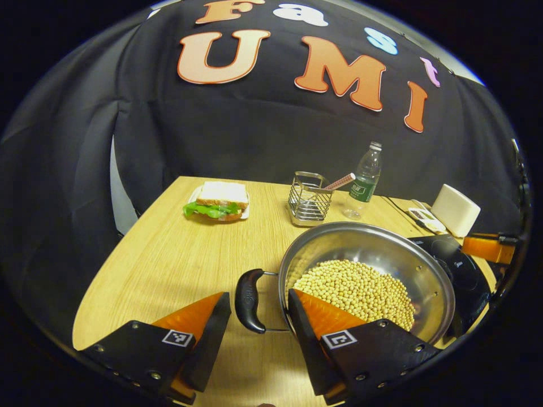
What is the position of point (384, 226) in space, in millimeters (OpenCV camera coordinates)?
(319, 70, 431)

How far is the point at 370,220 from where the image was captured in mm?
450

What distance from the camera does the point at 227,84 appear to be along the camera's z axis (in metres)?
0.485

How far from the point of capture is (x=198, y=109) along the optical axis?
0.525 metres

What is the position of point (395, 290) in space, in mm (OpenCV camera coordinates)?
(210, 161, 213)

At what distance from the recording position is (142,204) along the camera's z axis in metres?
0.694

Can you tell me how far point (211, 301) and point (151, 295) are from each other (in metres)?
0.141

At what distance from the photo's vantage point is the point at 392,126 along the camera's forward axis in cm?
58.5

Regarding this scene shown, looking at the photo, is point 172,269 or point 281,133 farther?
point 281,133

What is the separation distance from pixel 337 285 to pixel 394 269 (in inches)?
5.04

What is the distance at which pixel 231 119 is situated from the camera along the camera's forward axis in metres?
0.561

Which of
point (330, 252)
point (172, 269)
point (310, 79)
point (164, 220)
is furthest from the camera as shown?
point (310, 79)

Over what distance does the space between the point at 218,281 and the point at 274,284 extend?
8.1cm

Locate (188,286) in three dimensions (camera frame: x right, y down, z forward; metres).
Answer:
(-0.115, 0.134, 0.210)

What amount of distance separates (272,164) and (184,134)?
0.357m

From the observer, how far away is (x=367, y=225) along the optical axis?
280 millimetres

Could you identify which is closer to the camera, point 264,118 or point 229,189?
point 229,189

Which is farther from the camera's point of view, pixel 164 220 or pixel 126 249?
pixel 164 220

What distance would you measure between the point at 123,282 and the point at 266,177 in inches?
23.87

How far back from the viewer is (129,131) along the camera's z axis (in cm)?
50.7

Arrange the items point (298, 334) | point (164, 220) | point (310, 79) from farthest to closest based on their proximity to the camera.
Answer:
point (310, 79) → point (164, 220) → point (298, 334)

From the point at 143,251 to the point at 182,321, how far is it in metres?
0.230

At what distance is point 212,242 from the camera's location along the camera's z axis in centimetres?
30.9
